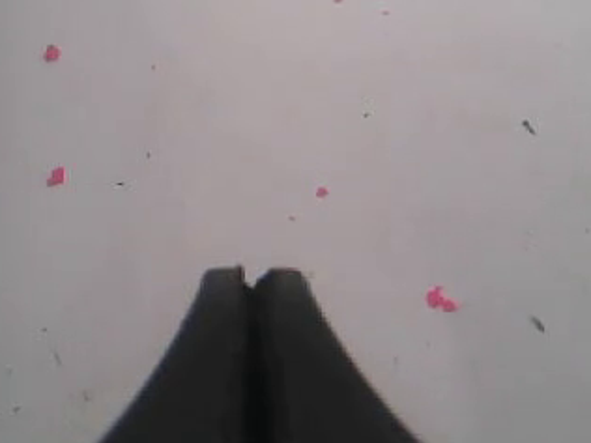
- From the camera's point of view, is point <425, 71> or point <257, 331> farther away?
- point <425, 71>
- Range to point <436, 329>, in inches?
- 10.0in
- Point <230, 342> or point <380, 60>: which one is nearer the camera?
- point <230, 342>
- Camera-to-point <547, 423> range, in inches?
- 9.2in
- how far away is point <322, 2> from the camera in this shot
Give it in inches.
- 14.0in
